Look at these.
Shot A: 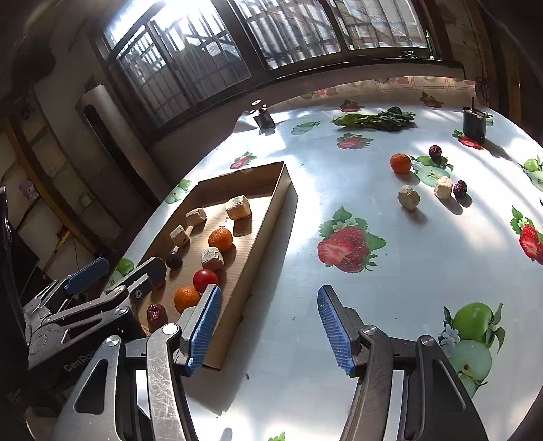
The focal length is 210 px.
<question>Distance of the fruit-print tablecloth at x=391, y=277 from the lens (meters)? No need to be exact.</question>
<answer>About 0.17 meters.</answer>
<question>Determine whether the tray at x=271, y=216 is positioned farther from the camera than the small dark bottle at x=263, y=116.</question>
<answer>No.</answer>
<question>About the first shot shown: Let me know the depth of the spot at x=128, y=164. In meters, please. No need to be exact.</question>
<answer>It's about 1.49 meters away.</answer>
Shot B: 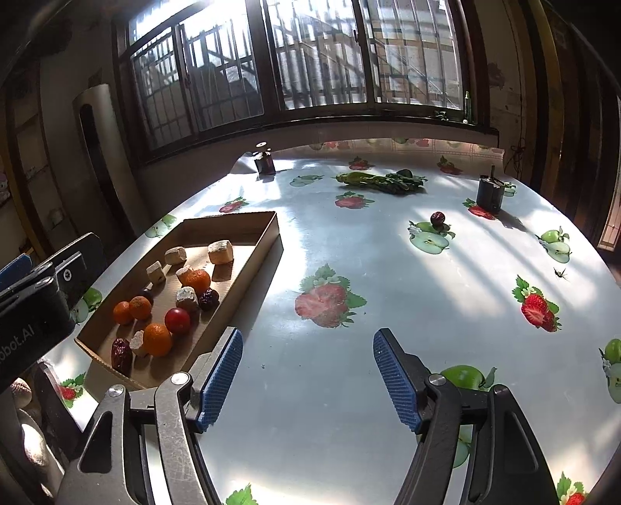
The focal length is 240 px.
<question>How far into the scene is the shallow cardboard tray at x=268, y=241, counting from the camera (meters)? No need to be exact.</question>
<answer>Roughly 0.33 meters from the viewpoint.</answer>
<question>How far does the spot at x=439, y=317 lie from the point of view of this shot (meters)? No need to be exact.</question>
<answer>That's 0.21 meters.</answer>
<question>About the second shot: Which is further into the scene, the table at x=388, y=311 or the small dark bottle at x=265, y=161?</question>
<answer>The small dark bottle, I'd say.</answer>
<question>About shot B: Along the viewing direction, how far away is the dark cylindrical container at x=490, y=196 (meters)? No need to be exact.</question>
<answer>The depth is 0.34 meters.</answer>
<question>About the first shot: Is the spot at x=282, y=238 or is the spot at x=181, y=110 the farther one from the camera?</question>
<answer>The spot at x=181, y=110, it's more distant.</answer>
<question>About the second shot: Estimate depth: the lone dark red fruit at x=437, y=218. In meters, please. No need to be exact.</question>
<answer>The camera is 0.33 meters from the lone dark red fruit at x=437, y=218.</answer>
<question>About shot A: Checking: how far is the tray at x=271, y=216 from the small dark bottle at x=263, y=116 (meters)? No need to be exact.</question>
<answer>About 0.52 meters.</answer>
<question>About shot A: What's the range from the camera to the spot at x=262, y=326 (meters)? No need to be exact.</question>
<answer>I'd estimate 0.19 meters.</answer>
